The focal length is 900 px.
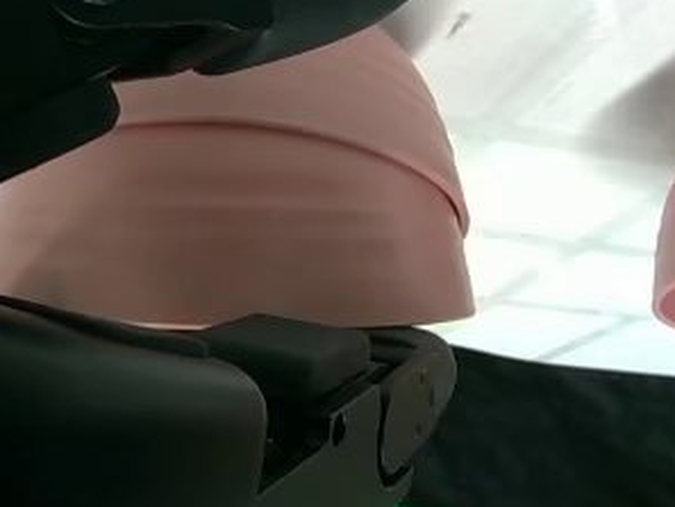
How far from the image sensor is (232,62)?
0.361ft

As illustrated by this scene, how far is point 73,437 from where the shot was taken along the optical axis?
0.070 m

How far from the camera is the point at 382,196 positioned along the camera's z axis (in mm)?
188

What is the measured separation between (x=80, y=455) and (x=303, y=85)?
0.129 m

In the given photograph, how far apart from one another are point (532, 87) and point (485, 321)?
0.887 ft

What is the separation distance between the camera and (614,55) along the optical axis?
0.255 m

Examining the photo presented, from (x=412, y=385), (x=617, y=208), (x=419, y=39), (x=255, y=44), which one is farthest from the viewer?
(x=617, y=208)

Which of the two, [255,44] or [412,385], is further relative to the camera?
[412,385]

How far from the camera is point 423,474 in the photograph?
79.2 cm

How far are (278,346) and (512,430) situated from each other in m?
0.759

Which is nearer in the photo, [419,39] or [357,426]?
[357,426]

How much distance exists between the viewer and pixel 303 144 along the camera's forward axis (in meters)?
0.183

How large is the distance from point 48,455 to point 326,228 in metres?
0.114

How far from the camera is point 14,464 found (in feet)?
0.218

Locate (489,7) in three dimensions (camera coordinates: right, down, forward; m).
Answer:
(0.040, -0.065, 0.234)

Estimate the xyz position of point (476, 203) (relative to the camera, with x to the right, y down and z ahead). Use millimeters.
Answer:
(55, -20, 361)

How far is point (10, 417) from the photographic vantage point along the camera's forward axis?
0.216ft

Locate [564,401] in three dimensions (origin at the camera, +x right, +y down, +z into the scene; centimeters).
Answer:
(21.2, 13.7, 87.2)

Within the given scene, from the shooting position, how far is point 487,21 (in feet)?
0.787

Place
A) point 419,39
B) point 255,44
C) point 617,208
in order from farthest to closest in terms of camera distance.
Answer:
point 617,208 > point 419,39 > point 255,44

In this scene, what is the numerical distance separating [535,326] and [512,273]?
0.102 meters

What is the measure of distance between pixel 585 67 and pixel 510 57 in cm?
2.3

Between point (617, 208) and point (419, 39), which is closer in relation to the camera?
point (419, 39)
